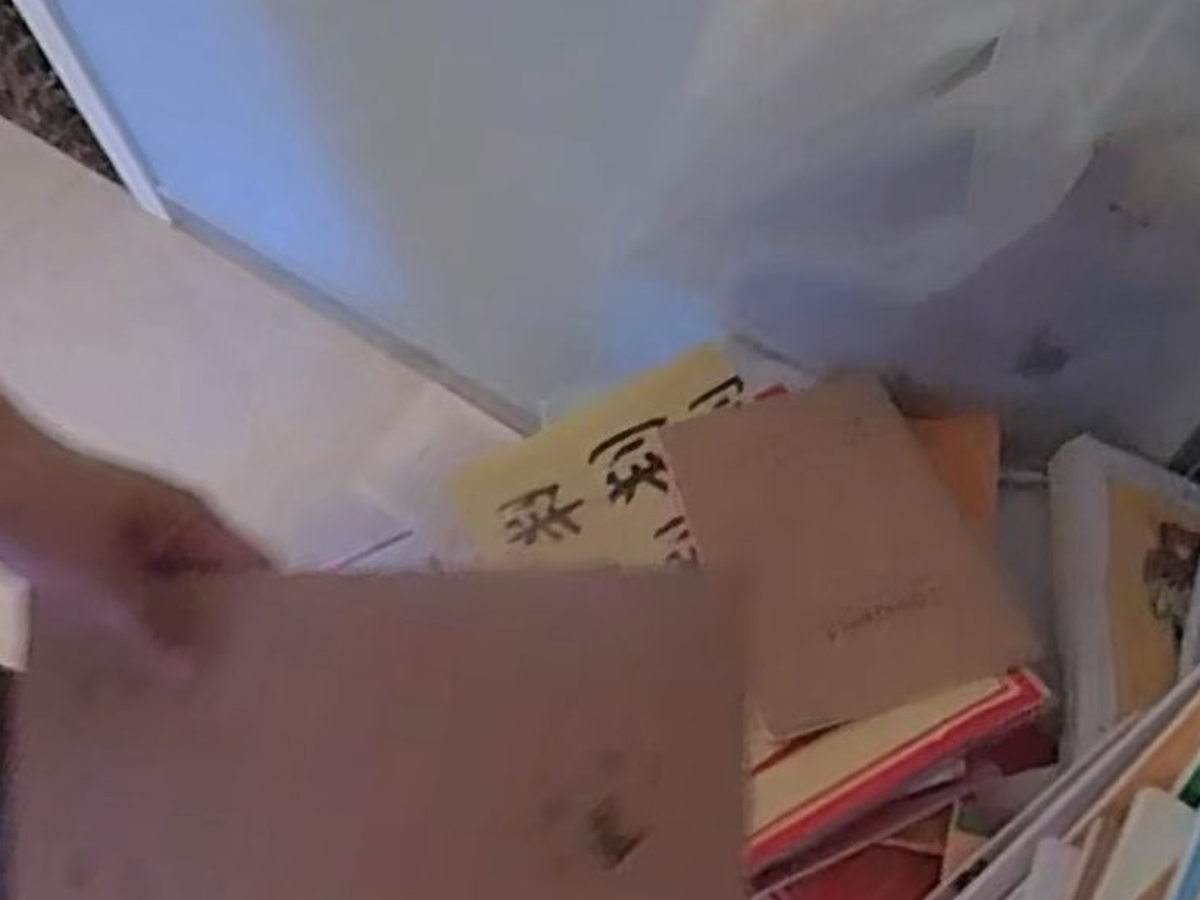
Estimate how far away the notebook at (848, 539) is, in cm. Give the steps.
Edge pixels: (798, 390), (901, 707)
Physical size ~ 18.3 cm
Size in the image = sqrt((901 - 798)**2 + (707 - 390)**2) = 333 px
Focal length ~ 1140 px
Distance = focal length * physical size / size in the image = 1140 * 18.3 / 333 = 62.6 cm
